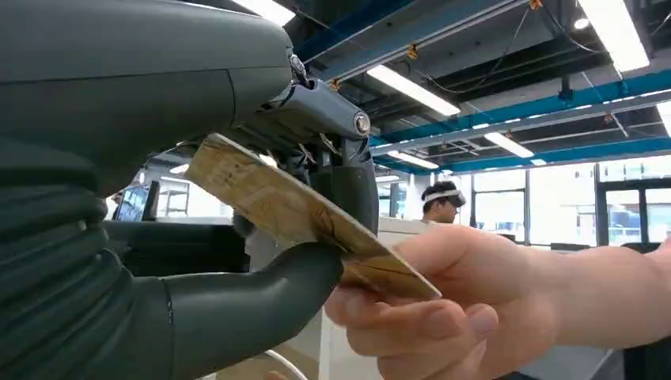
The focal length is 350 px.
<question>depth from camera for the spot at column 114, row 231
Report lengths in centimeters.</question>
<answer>58 cm</answer>
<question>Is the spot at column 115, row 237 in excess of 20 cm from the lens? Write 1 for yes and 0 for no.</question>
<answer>1</answer>
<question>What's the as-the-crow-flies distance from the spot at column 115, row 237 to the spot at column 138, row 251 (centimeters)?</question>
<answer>6 cm</answer>
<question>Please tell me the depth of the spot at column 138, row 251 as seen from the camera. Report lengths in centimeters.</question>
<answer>54 cm</answer>
